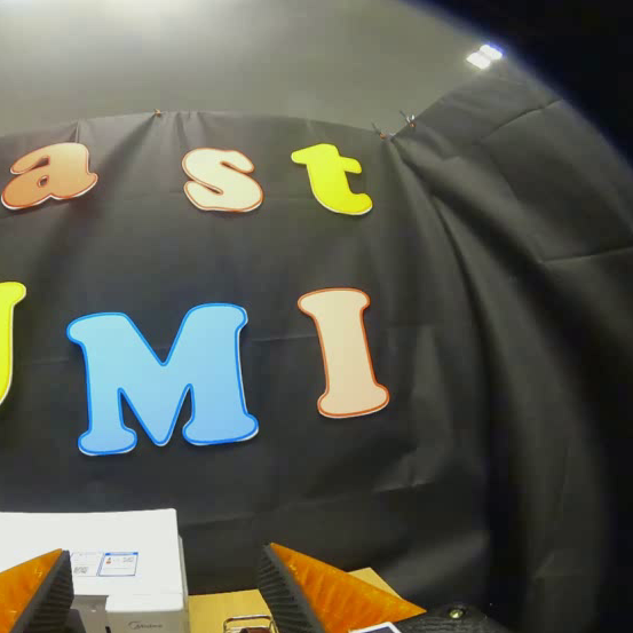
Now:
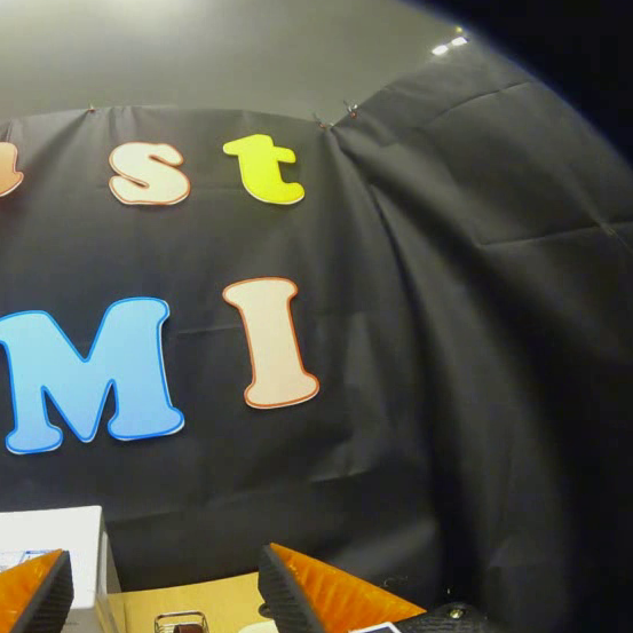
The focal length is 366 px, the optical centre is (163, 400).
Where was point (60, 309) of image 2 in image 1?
[138, 312]
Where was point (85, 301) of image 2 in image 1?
[163, 305]
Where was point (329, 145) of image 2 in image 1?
[391, 156]
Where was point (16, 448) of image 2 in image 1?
[89, 449]
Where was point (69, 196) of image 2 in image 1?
[143, 199]
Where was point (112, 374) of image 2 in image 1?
[190, 379]
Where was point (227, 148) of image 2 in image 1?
[295, 156]
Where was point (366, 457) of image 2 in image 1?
[429, 468]
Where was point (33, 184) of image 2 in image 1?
[107, 186]
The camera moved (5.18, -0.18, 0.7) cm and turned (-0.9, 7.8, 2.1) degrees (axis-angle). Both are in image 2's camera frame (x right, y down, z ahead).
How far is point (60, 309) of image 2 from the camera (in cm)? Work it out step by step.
Match in image 1: (138, 312)
Lens distortion: too large to triangulate
Depth by eye ≈ 65.9 cm
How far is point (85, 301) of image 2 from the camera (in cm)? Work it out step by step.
Match in image 1: (163, 305)
Lens distortion: too large to triangulate
Depth by eye ≈ 66.9 cm
